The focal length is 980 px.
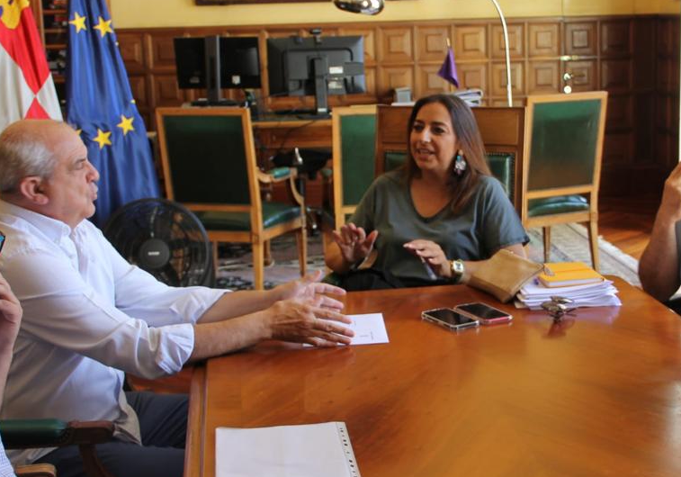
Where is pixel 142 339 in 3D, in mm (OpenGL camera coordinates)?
(-414, -212, -2067)

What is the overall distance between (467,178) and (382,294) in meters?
0.64

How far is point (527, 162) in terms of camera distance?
4850mm

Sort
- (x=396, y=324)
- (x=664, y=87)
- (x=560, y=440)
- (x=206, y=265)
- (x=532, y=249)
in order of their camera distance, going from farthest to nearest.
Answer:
(x=664, y=87) → (x=532, y=249) → (x=206, y=265) → (x=396, y=324) → (x=560, y=440)

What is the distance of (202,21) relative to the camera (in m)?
7.20

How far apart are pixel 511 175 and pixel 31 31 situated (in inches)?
107

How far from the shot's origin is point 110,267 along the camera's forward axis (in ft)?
8.03

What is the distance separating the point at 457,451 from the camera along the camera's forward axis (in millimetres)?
1565

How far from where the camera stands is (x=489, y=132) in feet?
12.0

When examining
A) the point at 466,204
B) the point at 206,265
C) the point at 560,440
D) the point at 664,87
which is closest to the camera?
the point at 560,440

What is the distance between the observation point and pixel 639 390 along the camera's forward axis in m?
1.80

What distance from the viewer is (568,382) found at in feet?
6.07

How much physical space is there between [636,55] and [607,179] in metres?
0.98

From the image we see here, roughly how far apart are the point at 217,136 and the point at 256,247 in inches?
22.3

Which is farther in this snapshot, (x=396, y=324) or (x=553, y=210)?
(x=553, y=210)

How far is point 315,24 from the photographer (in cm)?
722

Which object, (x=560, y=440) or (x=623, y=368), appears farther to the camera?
(x=623, y=368)

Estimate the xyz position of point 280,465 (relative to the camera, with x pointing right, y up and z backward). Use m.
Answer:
(-0.09, -0.36, -1.55)

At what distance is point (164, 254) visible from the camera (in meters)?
4.49

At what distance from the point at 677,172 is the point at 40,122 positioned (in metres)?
1.62

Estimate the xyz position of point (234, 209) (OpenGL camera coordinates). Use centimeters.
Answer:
(-51, 14, -477)

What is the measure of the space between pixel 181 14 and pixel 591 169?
353cm

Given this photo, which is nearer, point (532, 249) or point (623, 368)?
point (623, 368)
